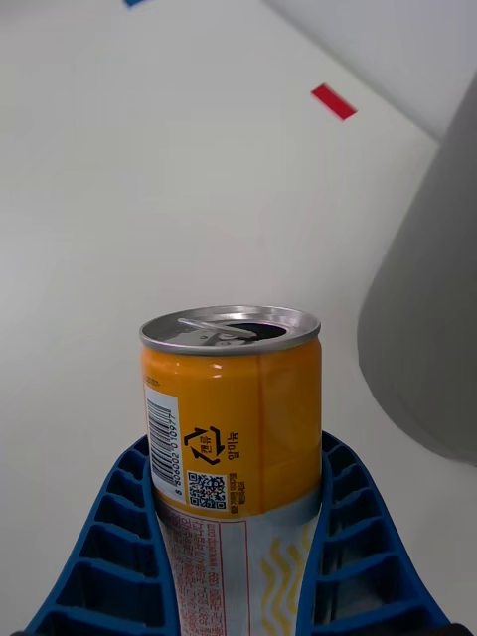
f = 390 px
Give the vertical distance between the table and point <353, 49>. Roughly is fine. Its height is 24 millimeters.
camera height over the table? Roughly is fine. The camera is at 267 millimeters.
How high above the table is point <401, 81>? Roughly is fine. Its height is 26 millimeters.
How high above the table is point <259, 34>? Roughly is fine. It's 0 millimeters up.
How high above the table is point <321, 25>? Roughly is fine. It's 25 millimeters up.
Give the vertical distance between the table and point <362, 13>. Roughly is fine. Its height is 57 millimeters.
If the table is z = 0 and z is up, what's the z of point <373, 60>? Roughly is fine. It's 27 millimeters up.
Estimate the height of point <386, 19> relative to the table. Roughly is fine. It's 64 millimeters up.
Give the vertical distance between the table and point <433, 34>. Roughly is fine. Its height is 70 millimeters.
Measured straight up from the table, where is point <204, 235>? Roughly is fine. It's 0 millimeters up.
